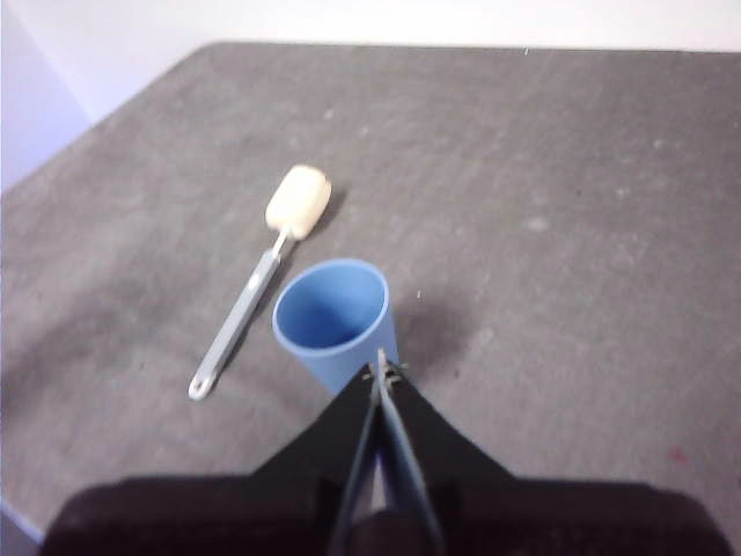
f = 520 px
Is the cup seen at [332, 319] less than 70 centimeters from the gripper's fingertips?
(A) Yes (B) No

(A) Yes

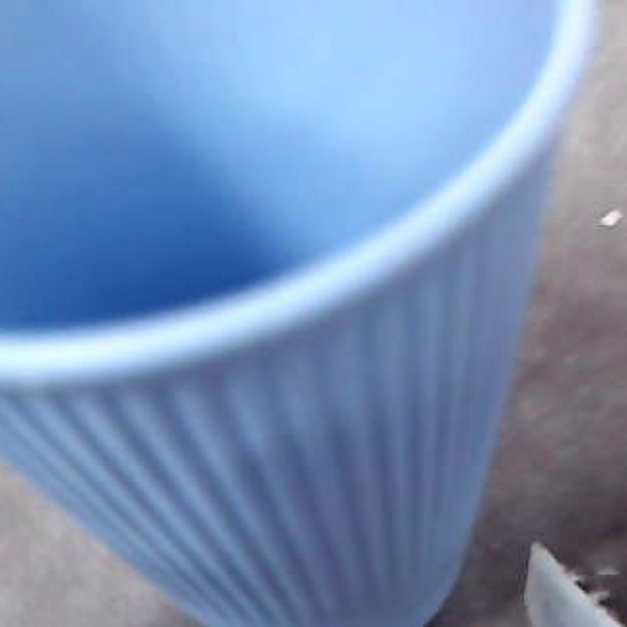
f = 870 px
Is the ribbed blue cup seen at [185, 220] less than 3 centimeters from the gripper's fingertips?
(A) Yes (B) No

(B) No

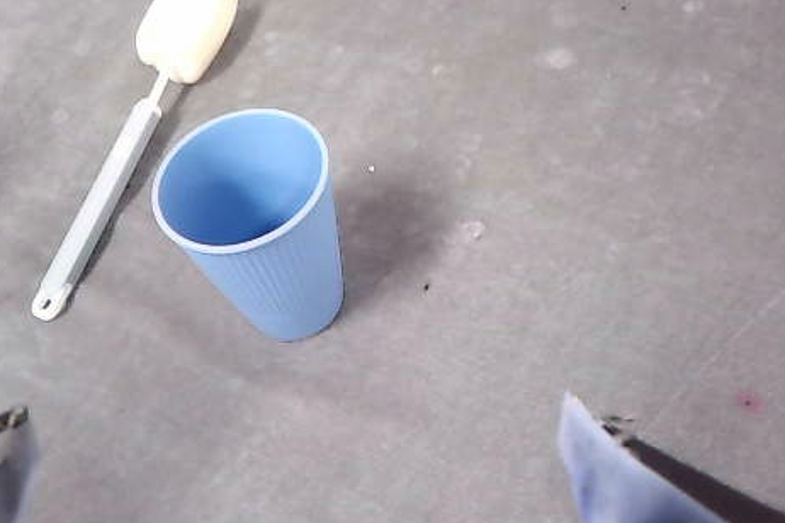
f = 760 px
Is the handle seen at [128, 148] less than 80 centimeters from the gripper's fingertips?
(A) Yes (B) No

(A) Yes

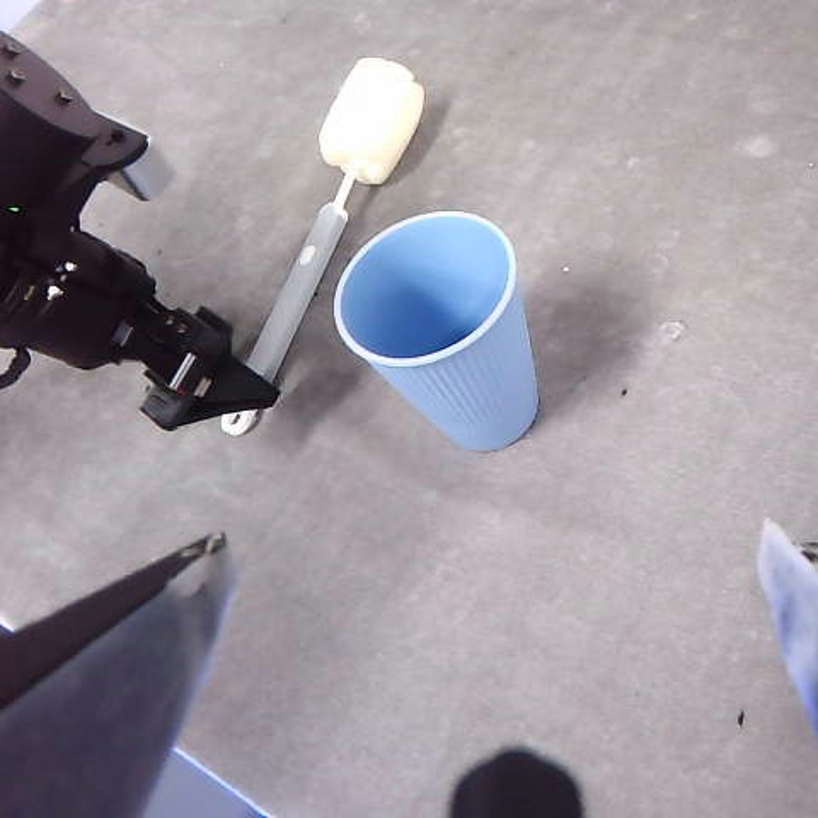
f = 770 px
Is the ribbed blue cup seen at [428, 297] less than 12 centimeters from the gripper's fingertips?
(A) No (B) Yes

(A) No

